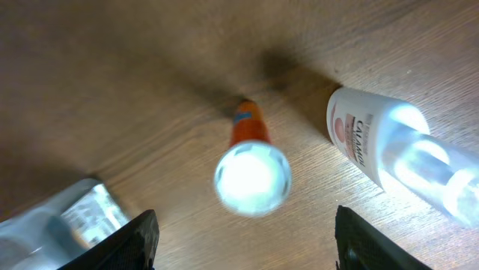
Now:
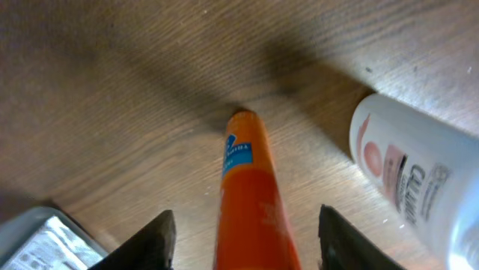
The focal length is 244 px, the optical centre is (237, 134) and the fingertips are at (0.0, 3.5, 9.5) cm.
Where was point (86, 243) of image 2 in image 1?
[120, 210]
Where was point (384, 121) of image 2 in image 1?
[344, 100]
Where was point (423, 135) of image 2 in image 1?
[363, 102]
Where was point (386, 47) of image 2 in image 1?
[347, 55]
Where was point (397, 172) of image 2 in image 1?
[351, 131]
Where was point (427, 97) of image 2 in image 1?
[382, 92]
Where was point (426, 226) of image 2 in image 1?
[366, 159]
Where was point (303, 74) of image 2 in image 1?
[289, 75]
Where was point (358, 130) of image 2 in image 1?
[330, 113]
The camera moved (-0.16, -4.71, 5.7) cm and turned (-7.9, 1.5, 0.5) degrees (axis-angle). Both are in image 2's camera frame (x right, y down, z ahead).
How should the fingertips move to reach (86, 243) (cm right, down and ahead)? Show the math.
In image 1: (120, 210)
Lens distortion: small
With the camera's turn undone = (120, 210) rotated by (7.9, -1.5, -0.5) degrees = (117, 176)
Disparity in y = 176 - 243 = -67 px
Pixels from centre = 176 - 134 = 42 px
Depth = (focal length × move down - pixels from centre × move ahead) / disparity = (244 × (-4.71) - 42 × 5.7) / (-67) = (-1149.24 - 239.4) / (-67) = -1388.64 / (-67) = 20.7 cm
Right of the camera ≈ -13.0 cm
Down from the camera ≈ 9.4 cm
Offset = (right, down, depth) - fingertips = (-13.0, 9.4, 20.7) - (0.0, 3.5, 9.5) = (-13.0, 5.9, 11.2) cm
Between the fingers? no
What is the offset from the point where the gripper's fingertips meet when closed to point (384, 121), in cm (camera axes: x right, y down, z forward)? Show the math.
In image 1: (344, 100)
Lens distortion: small
With the camera's turn undone = (344, 100) rotated by (7.9, -1.5, -0.5) degrees = (339, 64)
Disparity in y = 64 - 121 = -57 px
Pixels from centre = 64 - 134 = -70 px
Depth = (focal length × move down - pixels from centre × move ahead) / disparity = (244 × (-4.71) - (-70) × 5.7) / (-57) = (-1149.24 - (-399)) / (-57) = -750.24 / (-57) = 13.2 cm
Right of the camera = (x - centre x) × depth / focal length = (384 - 237) × 13.2 / 244 = 8.0 cm
Down from the camera = (y - centre y) × depth / focal length = (121 - 134) × 13.2 / 244 = -0.7 cm
Offset = (right, down, depth) - fingertips = (8.0, -0.7, 13.2) - (0.0, 3.5, 9.5) = (8.0, -4.2, 3.7) cm
Between the fingers? no
